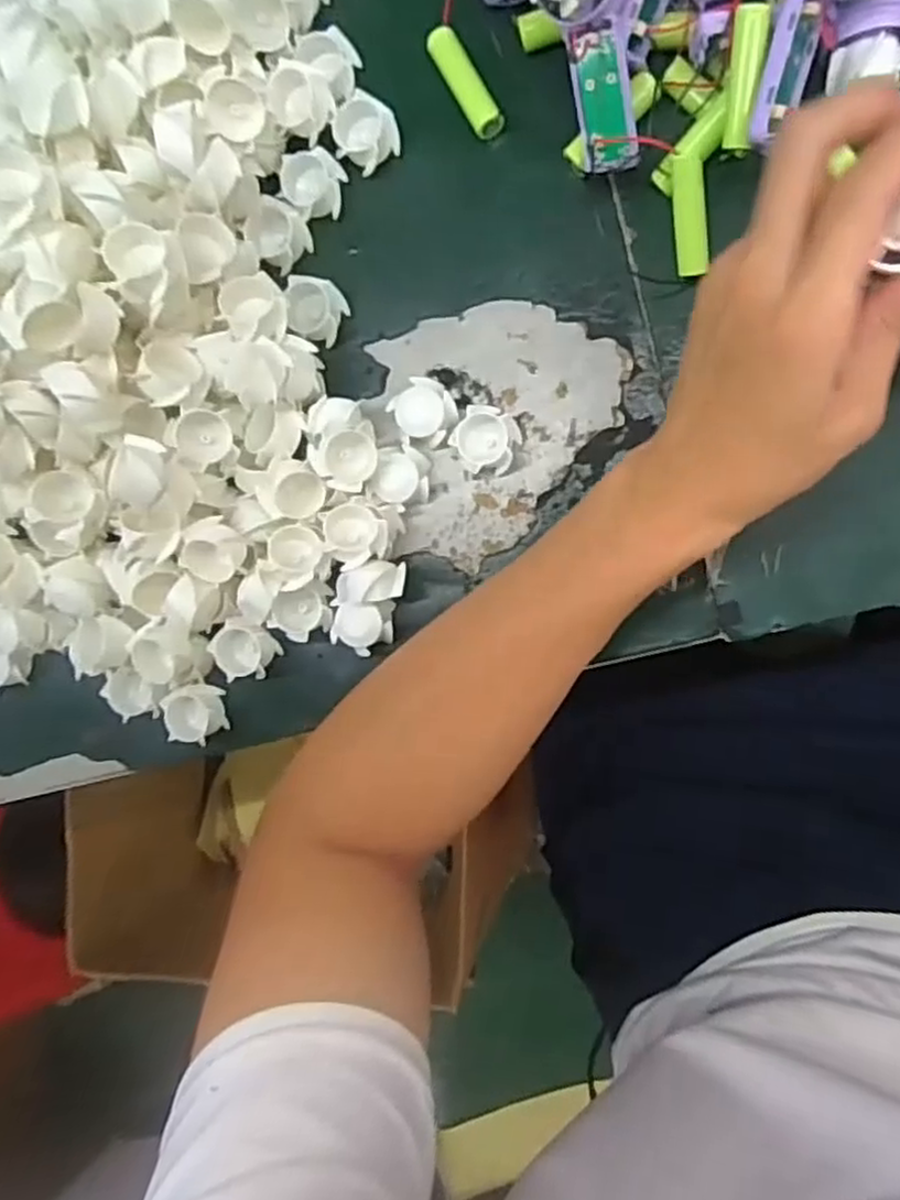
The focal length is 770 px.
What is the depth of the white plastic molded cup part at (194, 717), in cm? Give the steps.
Edges: (162, 718), (227, 718)
Physical size ~ 3.4 cm
Size in the image = 227 - 162 = 65 px
Depth = focal length * physical size / size in the image = 770 * 3.4 / 65 = 40.3 cm
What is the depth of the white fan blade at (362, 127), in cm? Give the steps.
Edges: (340, 104), (395, 156)
Physical size ~ 3.6 cm
Size in the image = sqrt((395 - 340)**2 + (156 - 104)**2) = 76 px
Depth = focal length * physical size / size in the image = 770 * 3.6 / 76 = 36.5 cm
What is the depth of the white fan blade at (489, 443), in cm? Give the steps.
Edges: (448, 439), (521, 439)
Physical size ~ 3.5 cm
Size in the image = 521 - 448 = 73 px
Depth = focal length * physical size / size in the image = 770 * 3.5 / 73 = 36.9 cm
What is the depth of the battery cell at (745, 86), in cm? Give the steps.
Edges: (754, 2), (733, 153)
Physical size ~ 6.2 cm
Size in the image = sqrt((754 - 733)**2 + (153 - 2)**2) = 152 px
Depth = focal length * physical size / size in the image = 770 * 6.2 / 152 = 31.4 cm
